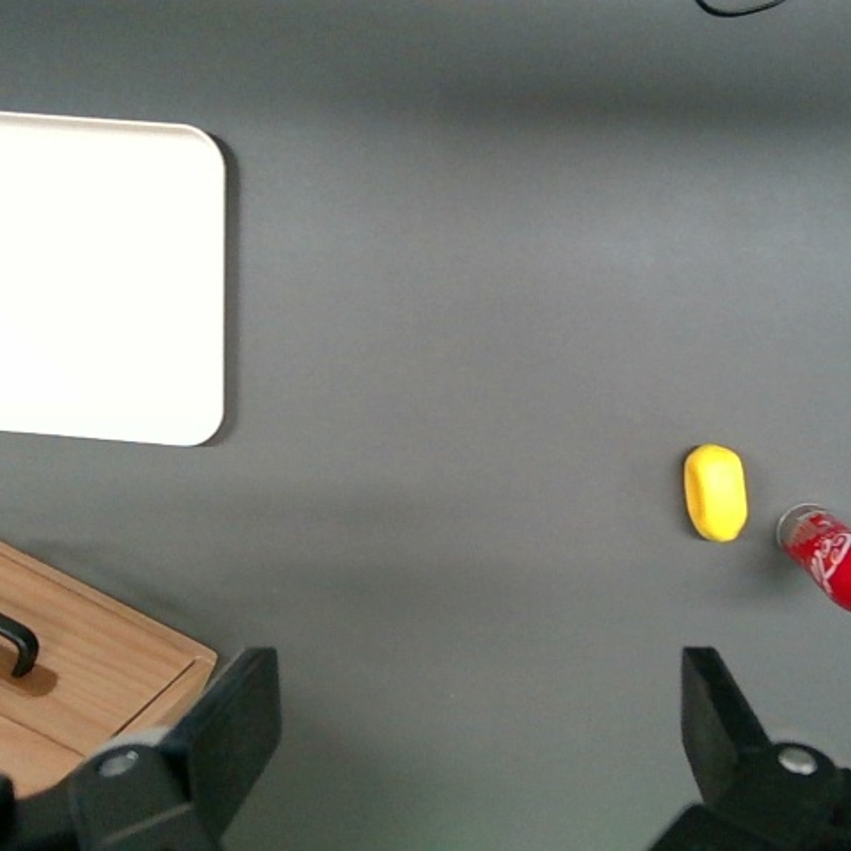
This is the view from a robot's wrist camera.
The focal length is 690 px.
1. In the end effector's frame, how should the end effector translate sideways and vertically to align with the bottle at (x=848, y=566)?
24.1cm right; 8.5cm down
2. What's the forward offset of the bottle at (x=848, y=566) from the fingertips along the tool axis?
31.2cm
